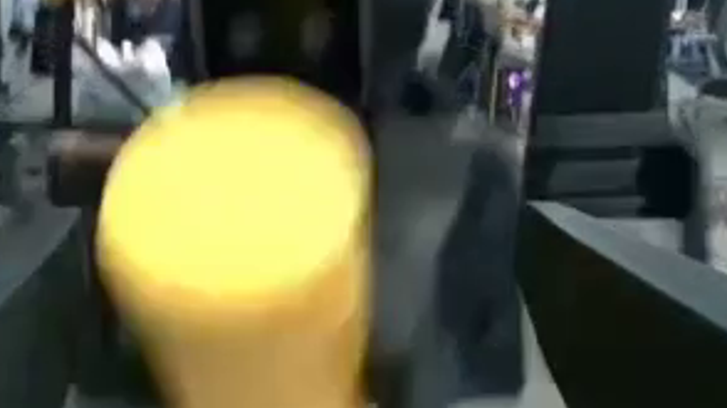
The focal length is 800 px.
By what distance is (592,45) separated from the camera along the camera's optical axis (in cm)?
322.1

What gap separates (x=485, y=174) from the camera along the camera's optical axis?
0.579 ft

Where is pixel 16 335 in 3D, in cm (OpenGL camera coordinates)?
(-3.5, -1.3, -7.7)

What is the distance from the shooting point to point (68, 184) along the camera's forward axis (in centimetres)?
17.4

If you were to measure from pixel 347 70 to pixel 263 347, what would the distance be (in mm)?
114

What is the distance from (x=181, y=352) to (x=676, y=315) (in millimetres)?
53

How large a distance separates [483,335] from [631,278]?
3.69 inches

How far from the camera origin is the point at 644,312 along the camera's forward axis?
0.087 metres

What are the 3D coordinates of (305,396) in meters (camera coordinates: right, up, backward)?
(-0.008, -0.025, -0.107)

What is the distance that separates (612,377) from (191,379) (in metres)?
0.048

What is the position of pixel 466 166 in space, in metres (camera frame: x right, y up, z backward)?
(0.020, 0.008, -0.173)

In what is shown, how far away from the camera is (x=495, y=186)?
17.8 cm

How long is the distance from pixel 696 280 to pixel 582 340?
1.6cm

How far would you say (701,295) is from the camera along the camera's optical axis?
0.085m

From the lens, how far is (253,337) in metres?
0.096

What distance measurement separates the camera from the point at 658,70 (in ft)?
10.139

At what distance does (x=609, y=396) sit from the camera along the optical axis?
0.094m
